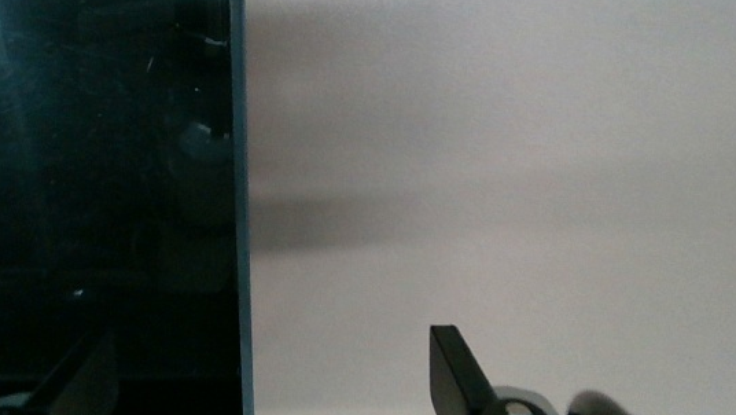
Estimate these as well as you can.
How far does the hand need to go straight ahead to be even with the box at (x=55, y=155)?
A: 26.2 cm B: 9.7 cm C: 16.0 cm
B
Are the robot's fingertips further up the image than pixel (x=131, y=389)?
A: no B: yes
B
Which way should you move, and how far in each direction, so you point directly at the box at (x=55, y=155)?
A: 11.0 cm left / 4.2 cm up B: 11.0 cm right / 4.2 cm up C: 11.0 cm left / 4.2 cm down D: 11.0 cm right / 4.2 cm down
A
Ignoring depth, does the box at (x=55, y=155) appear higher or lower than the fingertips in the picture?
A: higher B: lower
A
